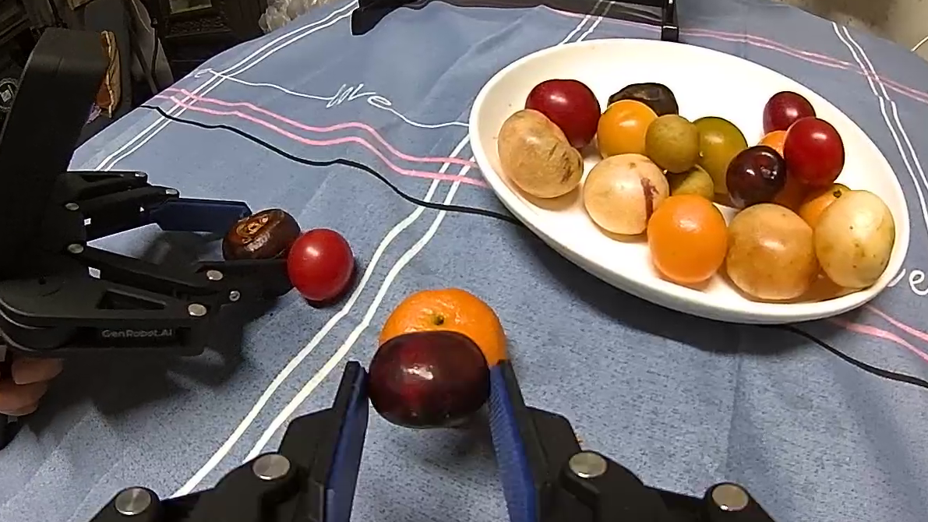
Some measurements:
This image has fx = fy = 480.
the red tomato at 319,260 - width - 3.0 centimetres
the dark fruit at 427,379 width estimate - 3.0 centimetres
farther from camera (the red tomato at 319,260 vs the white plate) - The white plate
